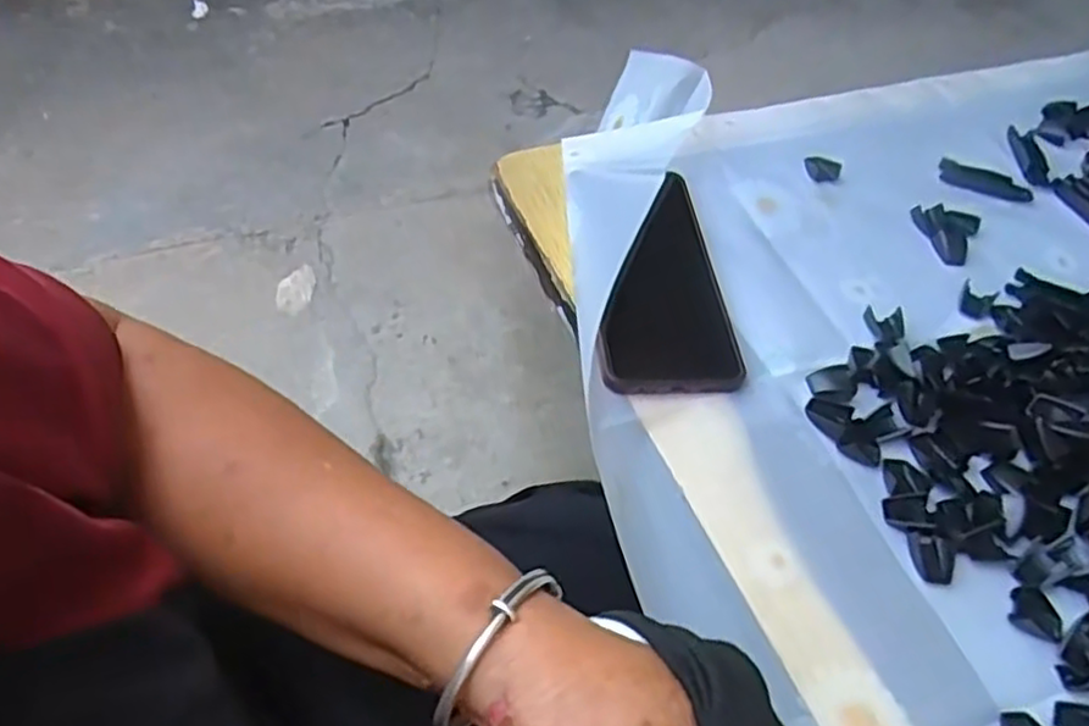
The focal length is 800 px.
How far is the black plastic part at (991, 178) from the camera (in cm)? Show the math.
Edge pixels: (938, 168), (1033, 195)
Actual size ~ 7.0 cm
Size in pixels = sqrt((1033 - 938)**2 + (195 - 168)**2) = 99 px
Depth = focal length * actual size / size in pixels = 800 * 7.0 / 99 = 56.6 cm
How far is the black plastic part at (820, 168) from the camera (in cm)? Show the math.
Edge pixels: (804, 169), (841, 169)
Actual size ~ 2.6 cm
Size in pixels = 841 - 804 = 37 px
Depth = focal length * actual size / size in pixels = 800 * 2.6 / 37 = 56.2 cm
